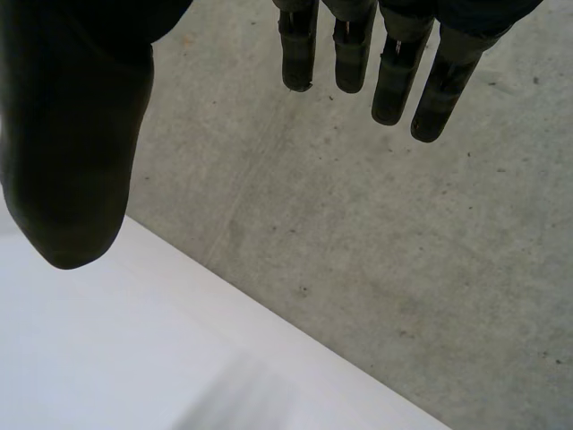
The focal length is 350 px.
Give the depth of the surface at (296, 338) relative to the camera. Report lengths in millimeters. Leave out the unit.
681
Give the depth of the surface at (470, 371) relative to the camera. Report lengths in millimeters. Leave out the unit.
634
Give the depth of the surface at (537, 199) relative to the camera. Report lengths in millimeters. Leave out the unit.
583
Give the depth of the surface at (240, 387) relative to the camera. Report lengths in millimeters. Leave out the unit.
497
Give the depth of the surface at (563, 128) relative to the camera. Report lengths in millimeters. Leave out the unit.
566
